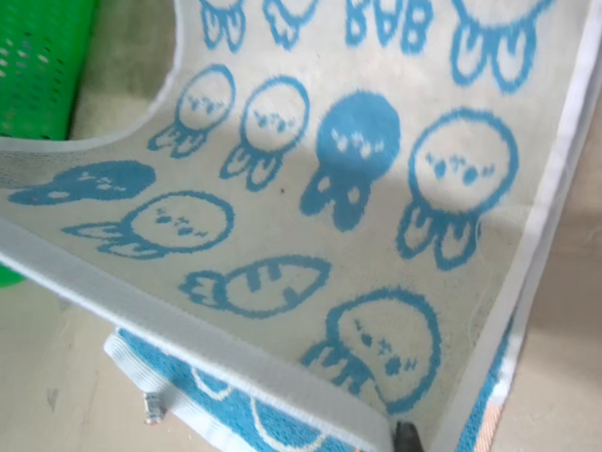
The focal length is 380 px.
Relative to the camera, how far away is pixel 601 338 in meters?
0.122

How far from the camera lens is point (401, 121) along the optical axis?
178 mm

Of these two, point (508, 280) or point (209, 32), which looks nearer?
point (508, 280)

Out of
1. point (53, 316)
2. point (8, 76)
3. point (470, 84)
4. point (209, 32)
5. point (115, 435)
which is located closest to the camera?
point (470, 84)

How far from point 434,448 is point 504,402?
4.7cm

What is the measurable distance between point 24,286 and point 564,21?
45.3 centimetres

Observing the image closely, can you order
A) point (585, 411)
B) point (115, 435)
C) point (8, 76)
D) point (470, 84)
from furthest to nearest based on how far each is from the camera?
point (8, 76) → point (115, 435) → point (470, 84) → point (585, 411)

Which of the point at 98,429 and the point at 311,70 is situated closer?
the point at 311,70

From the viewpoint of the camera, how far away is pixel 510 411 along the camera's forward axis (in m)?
0.139

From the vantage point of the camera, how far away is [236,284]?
0.548 feet

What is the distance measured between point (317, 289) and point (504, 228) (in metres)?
0.082

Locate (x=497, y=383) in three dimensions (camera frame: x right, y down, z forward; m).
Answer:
(0.081, 0.061, 0.144)

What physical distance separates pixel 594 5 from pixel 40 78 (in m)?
0.385

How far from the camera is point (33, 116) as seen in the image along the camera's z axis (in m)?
0.358

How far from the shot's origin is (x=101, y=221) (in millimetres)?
202

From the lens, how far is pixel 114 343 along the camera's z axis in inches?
12.15

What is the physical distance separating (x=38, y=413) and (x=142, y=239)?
254mm

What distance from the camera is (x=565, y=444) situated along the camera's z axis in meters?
0.125

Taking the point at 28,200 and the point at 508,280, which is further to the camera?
the point at 28,200

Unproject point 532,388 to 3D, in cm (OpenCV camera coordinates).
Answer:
(9.2, 6.1, 13.5)

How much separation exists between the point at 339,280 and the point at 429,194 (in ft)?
0.178

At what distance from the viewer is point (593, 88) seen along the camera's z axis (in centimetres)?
13.2

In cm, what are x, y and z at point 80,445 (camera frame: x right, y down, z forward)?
(-15.3, 14.9, 32.0)
